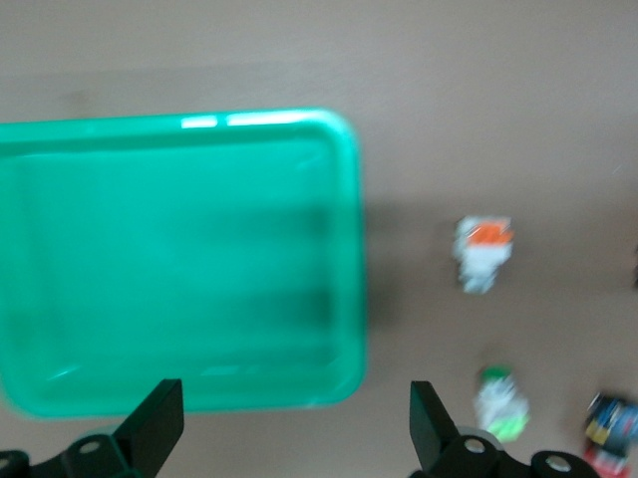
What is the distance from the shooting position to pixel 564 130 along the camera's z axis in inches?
13.13

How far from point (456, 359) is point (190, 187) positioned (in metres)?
0.306

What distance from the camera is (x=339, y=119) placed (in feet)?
1.062

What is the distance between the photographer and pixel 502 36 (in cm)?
31.4

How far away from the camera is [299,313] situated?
1.225ft

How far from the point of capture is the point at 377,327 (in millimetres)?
379

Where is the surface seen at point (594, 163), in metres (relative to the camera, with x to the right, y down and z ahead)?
(0.243, -0.071, 0.341)

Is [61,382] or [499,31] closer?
[499,31]

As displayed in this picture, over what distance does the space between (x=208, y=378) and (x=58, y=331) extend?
153mm

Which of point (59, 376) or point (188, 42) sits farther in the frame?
point (59, 376)

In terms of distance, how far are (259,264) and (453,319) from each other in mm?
195

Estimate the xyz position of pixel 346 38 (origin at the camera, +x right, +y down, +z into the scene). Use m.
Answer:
(0.020, -0.167, 0.312)

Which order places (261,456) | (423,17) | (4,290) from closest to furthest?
(423,17) < (4,290) < (261,456)

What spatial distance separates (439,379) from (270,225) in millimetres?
233

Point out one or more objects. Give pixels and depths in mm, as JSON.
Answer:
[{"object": "orange-faced button", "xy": [483, 254], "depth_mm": 343}]

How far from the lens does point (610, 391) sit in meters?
0.402

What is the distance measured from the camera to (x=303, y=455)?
41.8cm

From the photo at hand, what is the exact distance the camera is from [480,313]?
37.7 centimetres
